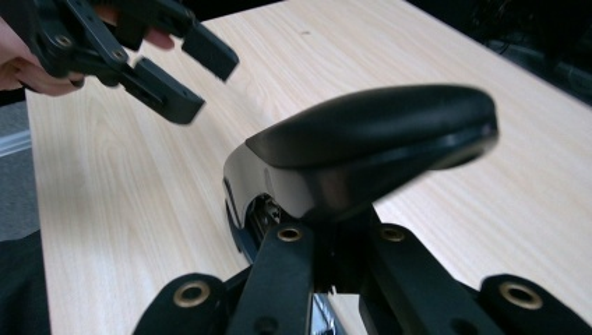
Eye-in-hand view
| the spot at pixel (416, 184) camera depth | 30.3 cm |
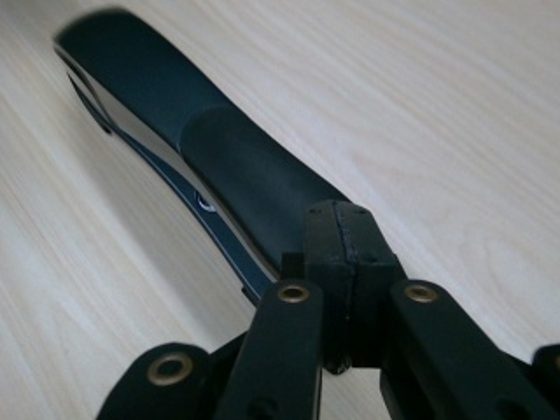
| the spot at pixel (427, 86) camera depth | 24.6 cm |
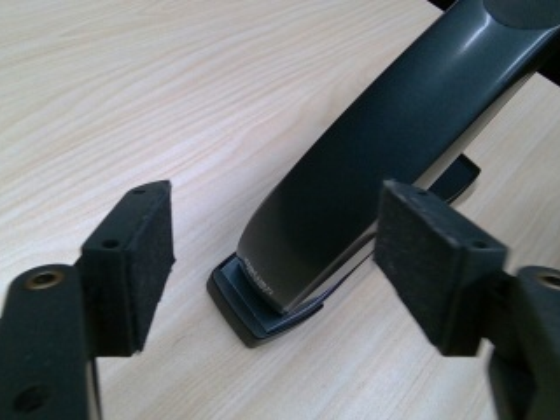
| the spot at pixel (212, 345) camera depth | 19.5 cm |
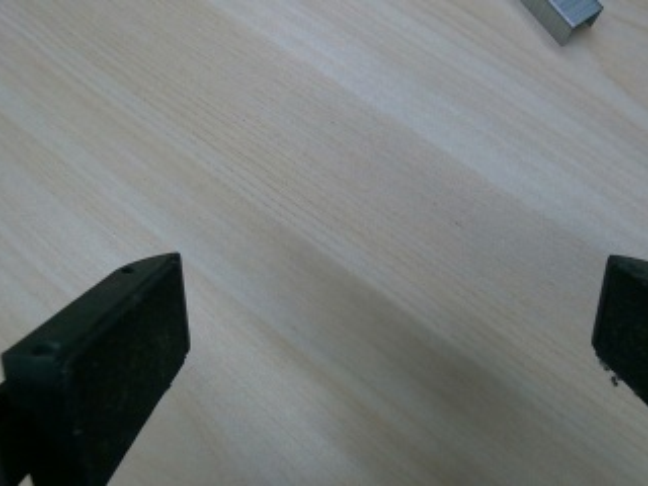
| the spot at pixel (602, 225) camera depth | 13.2 cm |
